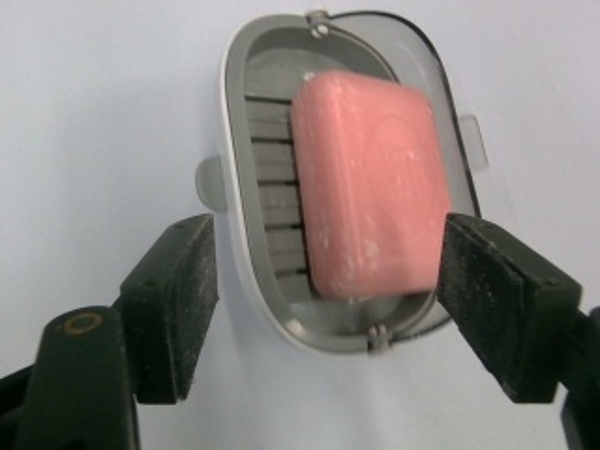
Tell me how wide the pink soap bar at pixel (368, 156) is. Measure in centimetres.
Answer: 5.0 centimetres
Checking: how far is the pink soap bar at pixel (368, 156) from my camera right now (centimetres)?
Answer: 13.4 centimetres
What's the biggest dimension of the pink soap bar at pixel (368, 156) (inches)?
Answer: 2.9 inches
